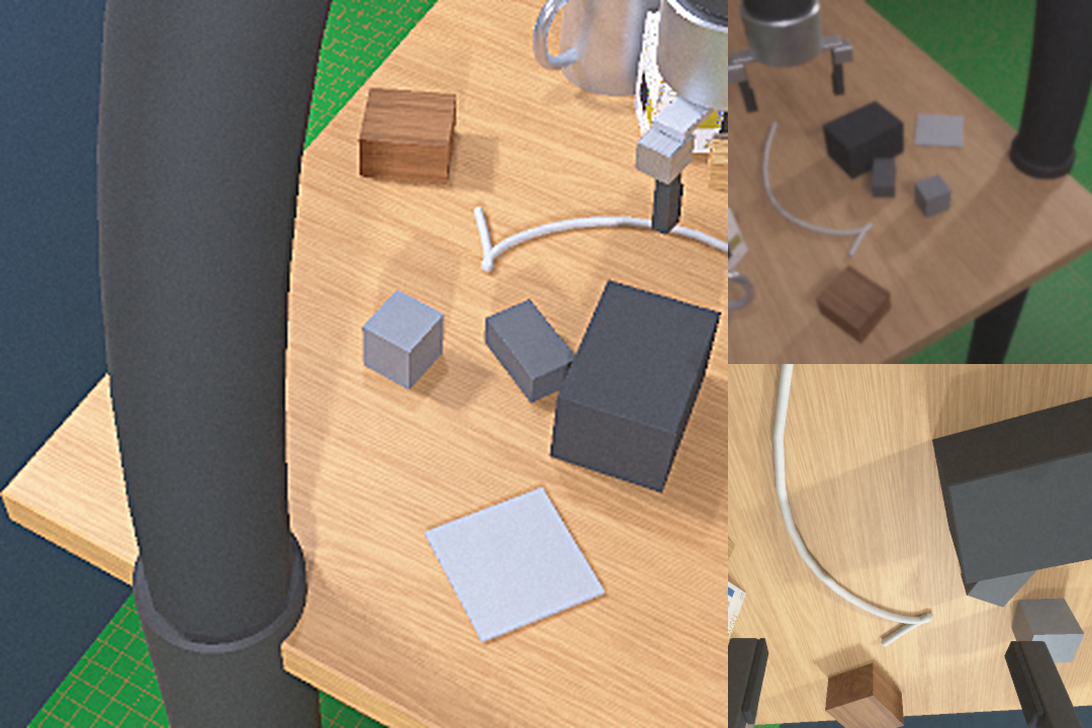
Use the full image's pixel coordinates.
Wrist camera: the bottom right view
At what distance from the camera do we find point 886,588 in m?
0.294

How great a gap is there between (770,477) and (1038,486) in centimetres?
15.3

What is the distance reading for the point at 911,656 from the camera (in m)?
0.348

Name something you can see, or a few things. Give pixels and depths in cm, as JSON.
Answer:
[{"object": "box", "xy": [1047, 487], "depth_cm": 18.7}, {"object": "block", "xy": [1049, 626], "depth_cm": 29.1}]

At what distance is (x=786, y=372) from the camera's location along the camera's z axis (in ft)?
0.622

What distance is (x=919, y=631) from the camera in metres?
0.328

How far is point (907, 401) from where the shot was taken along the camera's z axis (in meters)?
0.211

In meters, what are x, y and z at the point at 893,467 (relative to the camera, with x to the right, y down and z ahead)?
(-0.010, -0.048, 0.234)

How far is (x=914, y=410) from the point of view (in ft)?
0.704

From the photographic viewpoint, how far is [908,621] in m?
0.310

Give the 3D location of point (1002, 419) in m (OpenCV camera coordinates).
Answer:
(0.051, -0.071, 0.223)

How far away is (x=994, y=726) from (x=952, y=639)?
452mm

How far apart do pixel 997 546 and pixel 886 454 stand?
0.084m

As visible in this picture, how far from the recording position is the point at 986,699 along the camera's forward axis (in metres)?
0.398
